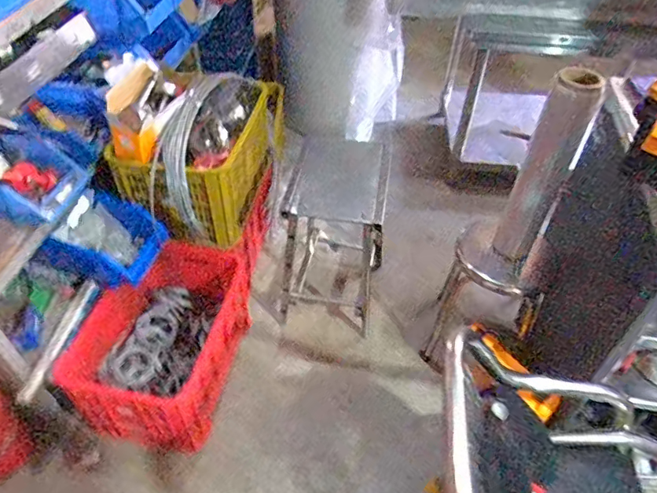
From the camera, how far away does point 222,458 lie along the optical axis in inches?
57.02

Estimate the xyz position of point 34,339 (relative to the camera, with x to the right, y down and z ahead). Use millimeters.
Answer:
(-836, 264, 1419)

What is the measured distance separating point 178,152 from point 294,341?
0.808m

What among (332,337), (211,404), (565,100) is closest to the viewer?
(565,100)

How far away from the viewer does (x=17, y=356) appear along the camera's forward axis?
1.349m

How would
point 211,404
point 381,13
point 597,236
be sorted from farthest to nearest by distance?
point 381,13, point 211,404, point 597,236

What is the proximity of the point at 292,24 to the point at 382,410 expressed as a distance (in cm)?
208.6

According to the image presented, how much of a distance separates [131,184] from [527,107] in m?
2.087

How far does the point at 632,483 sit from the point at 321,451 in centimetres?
79.7

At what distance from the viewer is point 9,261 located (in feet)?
4.279

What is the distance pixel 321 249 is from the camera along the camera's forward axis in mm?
2048

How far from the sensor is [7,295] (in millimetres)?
1386

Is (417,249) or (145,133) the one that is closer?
(145,133)

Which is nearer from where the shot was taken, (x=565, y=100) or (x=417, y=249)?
(x=565, y=100)

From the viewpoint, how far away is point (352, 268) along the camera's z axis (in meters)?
2.009

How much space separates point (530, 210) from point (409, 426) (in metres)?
0.781

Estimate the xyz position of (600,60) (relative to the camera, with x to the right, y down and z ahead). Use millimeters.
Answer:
(1188, -813, 2187)

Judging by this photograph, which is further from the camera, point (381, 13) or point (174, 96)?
point (381, 13)

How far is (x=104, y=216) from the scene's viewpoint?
1530 mm

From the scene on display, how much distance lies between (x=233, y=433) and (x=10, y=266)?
2.502 feet

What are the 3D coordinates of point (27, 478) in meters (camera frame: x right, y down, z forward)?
(-0.876, 0.677, 1.457)

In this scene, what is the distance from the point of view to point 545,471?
1.079 m

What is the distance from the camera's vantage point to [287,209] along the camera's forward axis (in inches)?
57.88
